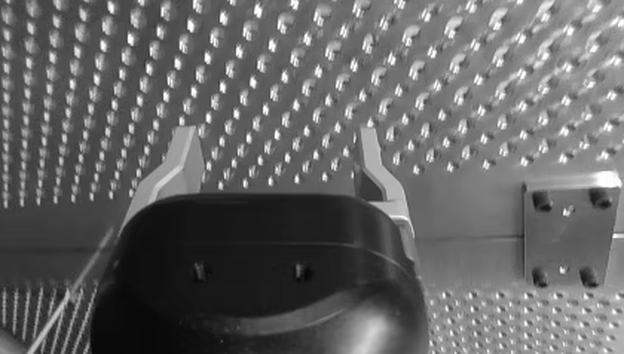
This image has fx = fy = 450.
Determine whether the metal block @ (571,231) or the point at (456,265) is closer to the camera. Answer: Between the metal block @ (571,231) and the point at (456,265), the one more in the foreground is the metal block @ (571,231).
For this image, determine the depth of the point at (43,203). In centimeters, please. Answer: The distance between the lens and the point at (43,203) is 38.6 cm.
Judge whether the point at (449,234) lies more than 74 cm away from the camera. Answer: No.
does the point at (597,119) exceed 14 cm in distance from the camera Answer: Yes.
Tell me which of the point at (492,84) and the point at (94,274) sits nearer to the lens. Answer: Of the point at (94,274) and the point at (492,84), the one nearer the lens is the point at (492,84).
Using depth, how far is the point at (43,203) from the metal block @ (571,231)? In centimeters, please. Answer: Between the point at (43,203) and the metal block @ (571,231), the distance is 40.3 cm.
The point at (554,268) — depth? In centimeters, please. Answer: From the look of it, the point at (554,268) is 31.2 cm from the camera.
